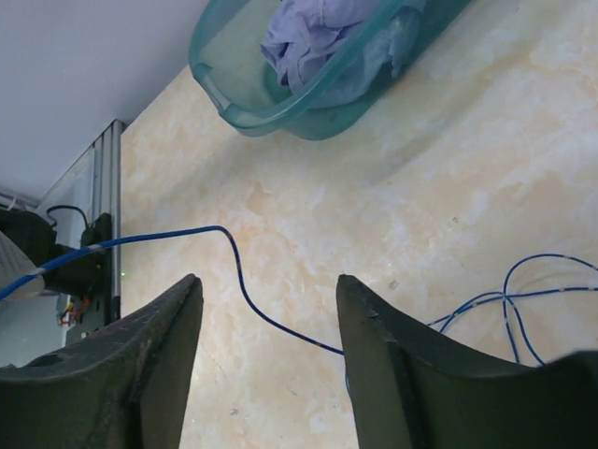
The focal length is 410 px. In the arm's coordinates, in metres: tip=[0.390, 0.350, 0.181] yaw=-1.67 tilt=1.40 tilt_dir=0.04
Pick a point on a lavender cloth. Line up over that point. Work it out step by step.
Lavender cloth: pixel (313, 23)
Going straight down, the gripper lands at: (420, 351)
Gap right in the picture ≈ -0.021 m
Gap up in the picture ≈ 0.255 m
Picture right, in the arm's axes = (cos(yaw), sin(yaw)) = (cos(-1.67), sin(-1.67)) = (-0.099, -0.995)
Picture up, in the arm's axes = (-sin(yaw), cos(yaw)) = (0.995, -0.099)
Move = gap right * picture right + gap up * picture up = -0.021 * (-0.099, -0.995) + 0.255 * (0.995, -0.099) = (0.256, -0.004) m
Goal = tip + move = (0.390, 0.350) + (0.256, -0.004) = (0.646, 0.346) m
Length of the move = sqrt(0.256^2 + (-0.004)^2) = 0.256 m
Lined up before moving (within 0.02 m)? 0.256 >= 0.02, so no
